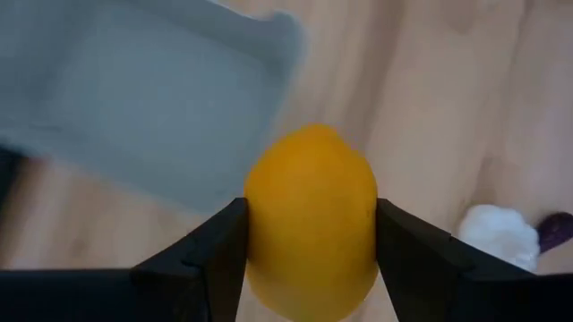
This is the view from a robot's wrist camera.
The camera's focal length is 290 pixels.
Q1. At what distance from the camera does the spot at [275, 291] appear?
A1. 9.6 centimeters.

Q2. The spot at [103, 207] is how far from the camera?
A2. 24.2 centimeters.

Q3. Answer this for the image: the spot at [219, 236] closer to the camera than the spot at [453, 55]? Write 1 for yes and 0 for no.
A3. 1

Q4. please estimate depth for the spot at [149, 28]
A4. 24.9 centimeters.

